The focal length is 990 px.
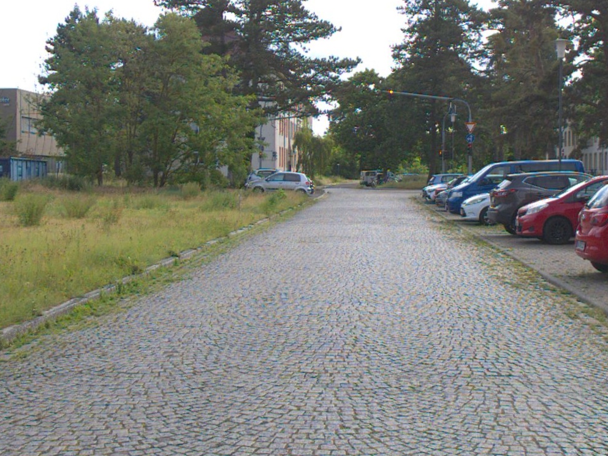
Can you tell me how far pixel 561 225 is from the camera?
72.8ft

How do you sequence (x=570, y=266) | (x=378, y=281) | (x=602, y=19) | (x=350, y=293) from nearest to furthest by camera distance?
1. (x=350, y=293)
2. (x=378, y=281)
3. (x=570, y=266)
4. (x=602, y=19)

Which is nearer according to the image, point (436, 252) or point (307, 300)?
point (307, 300)

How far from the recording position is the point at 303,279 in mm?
14123

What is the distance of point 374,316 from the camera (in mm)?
10141

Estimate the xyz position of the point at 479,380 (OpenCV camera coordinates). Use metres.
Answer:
(1.27, 1.05, 7.26)

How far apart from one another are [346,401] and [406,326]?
3.06m

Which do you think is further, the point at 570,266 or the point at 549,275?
the point at 570,266

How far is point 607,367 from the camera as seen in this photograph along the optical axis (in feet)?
26.0

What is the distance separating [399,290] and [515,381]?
17.1ft

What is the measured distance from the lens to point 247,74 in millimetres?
74217

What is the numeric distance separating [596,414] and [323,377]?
6.71ft

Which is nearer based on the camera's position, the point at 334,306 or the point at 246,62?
the point at 334,306

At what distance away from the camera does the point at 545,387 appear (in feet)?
23.1

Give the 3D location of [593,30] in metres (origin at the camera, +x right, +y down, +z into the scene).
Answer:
(19.14, -12.39, 65.16)

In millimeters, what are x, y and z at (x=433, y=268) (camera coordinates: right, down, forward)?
(2003, 605, 15485)

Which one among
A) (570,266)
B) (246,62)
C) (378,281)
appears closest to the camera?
(378,281)

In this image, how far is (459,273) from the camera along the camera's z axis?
49.2 feet

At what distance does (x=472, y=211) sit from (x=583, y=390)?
80.7 feet

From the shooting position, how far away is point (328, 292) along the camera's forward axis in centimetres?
1232

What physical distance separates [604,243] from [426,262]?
10.0ft

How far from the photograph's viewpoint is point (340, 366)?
7.77 metres

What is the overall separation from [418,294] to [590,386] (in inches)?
197
